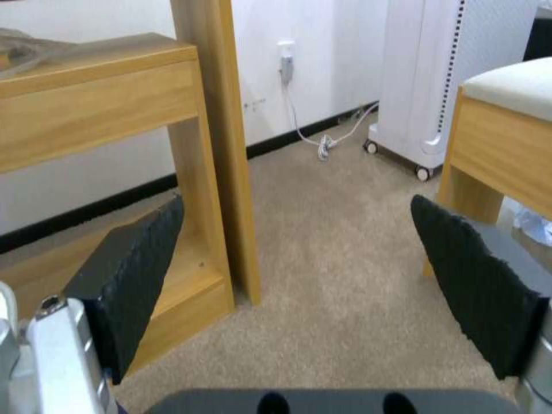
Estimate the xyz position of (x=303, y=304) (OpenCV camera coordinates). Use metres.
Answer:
(0.070, 0.198, 0.762)

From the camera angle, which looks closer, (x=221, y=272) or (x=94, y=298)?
(x=94, y=298)

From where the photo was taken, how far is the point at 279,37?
1.323 metres

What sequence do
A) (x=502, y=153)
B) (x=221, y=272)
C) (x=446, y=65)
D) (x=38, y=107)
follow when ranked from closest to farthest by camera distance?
(x=38, y=107)
(x=502, y=153)
(x=221, y=272)
(x=446, y=65)

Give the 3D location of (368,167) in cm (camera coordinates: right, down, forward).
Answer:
(41.8, -13.9, 127.7)

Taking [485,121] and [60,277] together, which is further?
[60,277]

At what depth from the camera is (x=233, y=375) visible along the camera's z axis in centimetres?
63.5

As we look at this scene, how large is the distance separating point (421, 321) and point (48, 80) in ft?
2.754

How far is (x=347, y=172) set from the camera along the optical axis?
1.254 m

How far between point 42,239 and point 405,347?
1.284 meters

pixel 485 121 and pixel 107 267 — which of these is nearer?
pixel 107 267

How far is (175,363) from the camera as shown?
659mm

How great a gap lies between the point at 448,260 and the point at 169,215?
10.5 cm

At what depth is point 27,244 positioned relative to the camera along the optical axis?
1.042 m

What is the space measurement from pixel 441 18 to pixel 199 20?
832mm

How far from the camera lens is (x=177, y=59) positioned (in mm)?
488

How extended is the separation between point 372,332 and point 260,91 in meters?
0.994

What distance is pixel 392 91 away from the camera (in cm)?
118.6

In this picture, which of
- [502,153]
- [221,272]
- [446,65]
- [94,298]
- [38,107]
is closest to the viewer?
[94,298]

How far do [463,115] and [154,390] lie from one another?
808 millimetres

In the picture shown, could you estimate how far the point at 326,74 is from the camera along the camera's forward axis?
1536 millimetres

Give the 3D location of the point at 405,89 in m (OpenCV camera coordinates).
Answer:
(0.519, -0.362, 1.126)

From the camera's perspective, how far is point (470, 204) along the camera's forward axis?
0.750m
